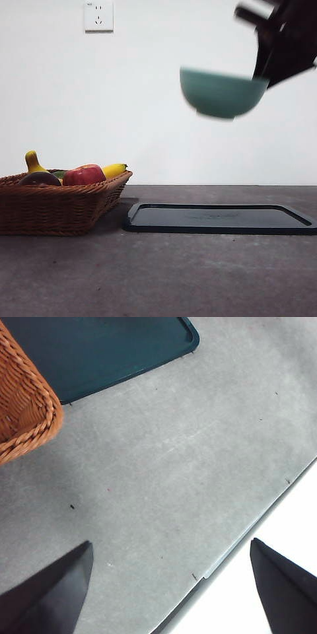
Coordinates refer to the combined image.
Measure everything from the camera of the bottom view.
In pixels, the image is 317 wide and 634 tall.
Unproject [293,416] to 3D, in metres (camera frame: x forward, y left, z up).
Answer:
(0.510, -0.233, 0.101)

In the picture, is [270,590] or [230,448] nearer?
[270,590]

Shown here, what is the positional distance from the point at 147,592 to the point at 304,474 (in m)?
0.32

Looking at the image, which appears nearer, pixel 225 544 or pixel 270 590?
pixel 270 590

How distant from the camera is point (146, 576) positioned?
32.6 cm

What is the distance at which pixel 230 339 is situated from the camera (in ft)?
1.67

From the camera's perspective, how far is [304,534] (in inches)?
16.97

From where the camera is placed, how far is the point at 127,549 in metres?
0.33

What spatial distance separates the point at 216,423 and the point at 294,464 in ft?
0.49

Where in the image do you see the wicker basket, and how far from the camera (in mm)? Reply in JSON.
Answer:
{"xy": [2, 409], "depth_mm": 315}

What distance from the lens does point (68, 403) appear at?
356 mm

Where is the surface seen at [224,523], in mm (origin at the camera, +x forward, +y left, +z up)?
(386, -85, -63)

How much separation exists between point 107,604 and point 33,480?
14.6 cm

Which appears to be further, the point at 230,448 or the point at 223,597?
the point at 230,448

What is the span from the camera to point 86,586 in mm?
115

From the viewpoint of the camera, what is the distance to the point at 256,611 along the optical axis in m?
0.36

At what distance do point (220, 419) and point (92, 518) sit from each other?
9.37 inches

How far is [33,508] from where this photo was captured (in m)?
0.31
